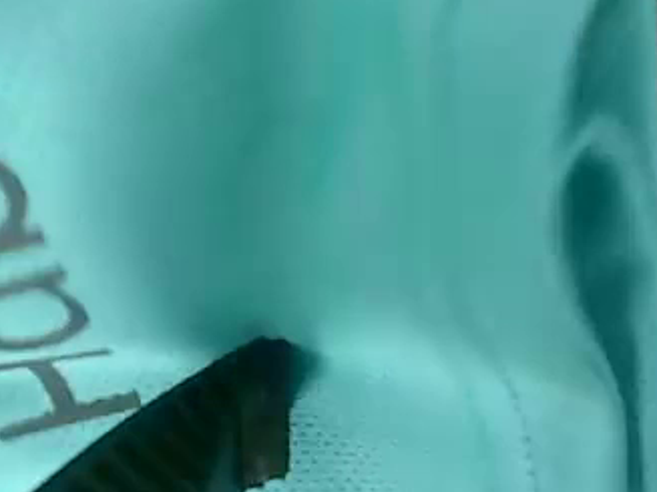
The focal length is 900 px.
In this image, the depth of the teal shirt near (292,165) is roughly 0.11 m.
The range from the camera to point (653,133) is 0.11 m.
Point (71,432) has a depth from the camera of 0.14 m.
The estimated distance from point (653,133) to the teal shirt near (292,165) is 0.04 m.
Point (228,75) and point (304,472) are 0.06 m apart.
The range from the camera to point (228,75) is 0.11 m.
